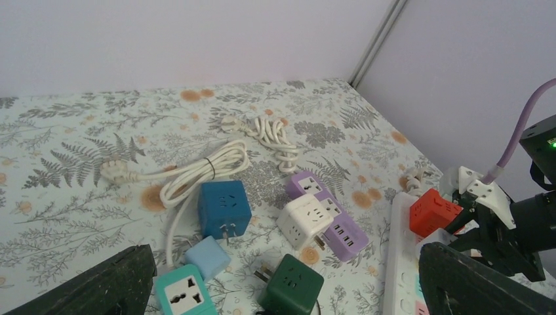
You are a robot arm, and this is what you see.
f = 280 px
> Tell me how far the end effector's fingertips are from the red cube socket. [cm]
Approx. 43.3 centimeters.
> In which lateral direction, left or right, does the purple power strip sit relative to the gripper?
Right.
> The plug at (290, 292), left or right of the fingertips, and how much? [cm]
0.9 centimeters right.
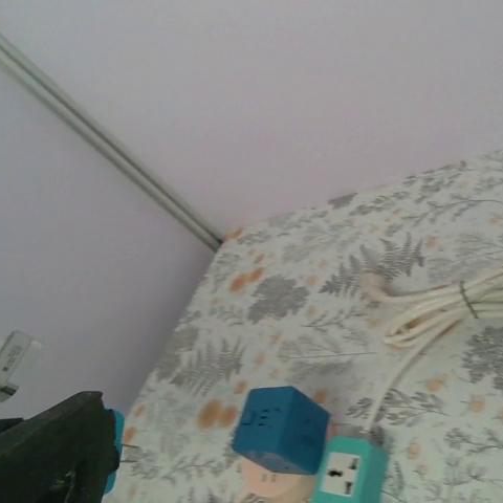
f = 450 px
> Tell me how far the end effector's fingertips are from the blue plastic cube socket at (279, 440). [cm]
Approx. 30.9 centimeters.
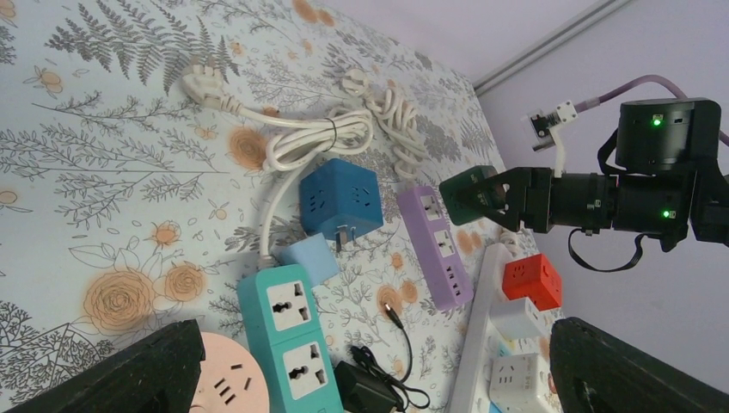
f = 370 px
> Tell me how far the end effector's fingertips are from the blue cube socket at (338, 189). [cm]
Approx. 24.8 centimeters.
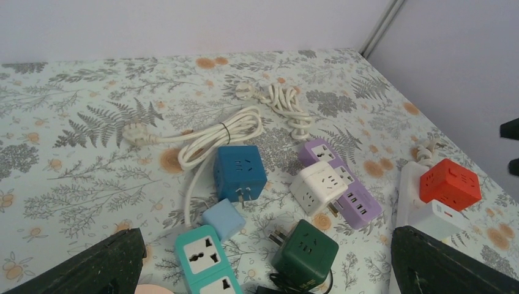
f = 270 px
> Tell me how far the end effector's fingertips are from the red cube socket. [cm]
Approx. 42.5 centimeters.
